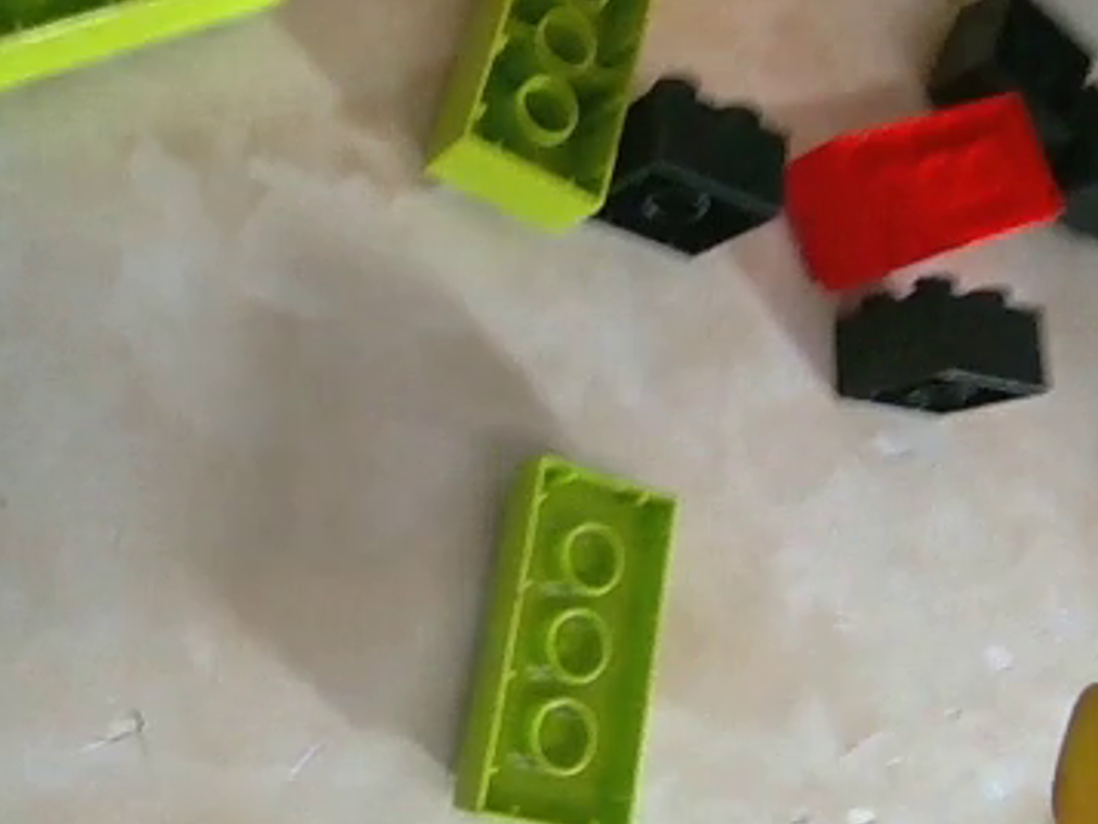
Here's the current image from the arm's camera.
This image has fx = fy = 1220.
Question: Reading the image from its right edge, does the red lego near [899, 195] come later than the small green brick near [558, 721]?
Answer: No

Question: Starting a slow downward pan at the top of the picture, which would a viewer see before the other: the red lego near [899, 195] or the small green brick near [558, 721]?
Answer: The red lego

Question: If this photo were flipped vertically, which side of the red lego near [899, 195] would the small green brick near [558, 721] appear on, left or right?
Answer: Left

Question: Which of the red lego near [899, 195] or the small green brick near [558, 721] survives longer if the picture is cropped downward from its top?
Answer: The small green brick

